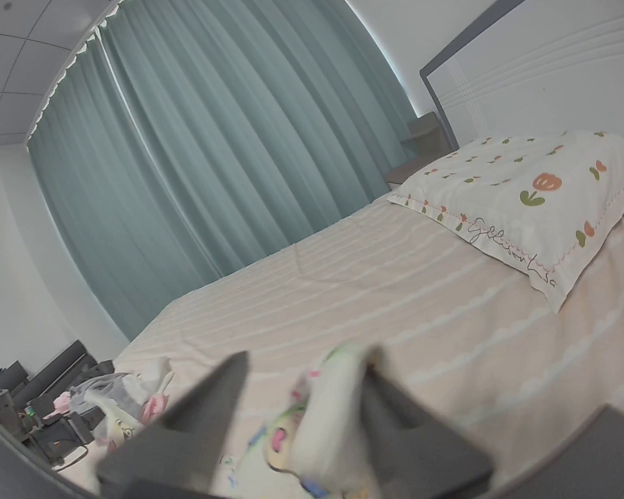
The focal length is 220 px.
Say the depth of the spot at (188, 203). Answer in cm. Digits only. 139.6
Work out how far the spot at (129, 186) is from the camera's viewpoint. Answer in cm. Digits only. 135.7
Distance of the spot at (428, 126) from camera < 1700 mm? Yes.
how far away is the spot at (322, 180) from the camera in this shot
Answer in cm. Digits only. 132.6
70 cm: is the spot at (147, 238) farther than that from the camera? Yes.
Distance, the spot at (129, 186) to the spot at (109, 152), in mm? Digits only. 358
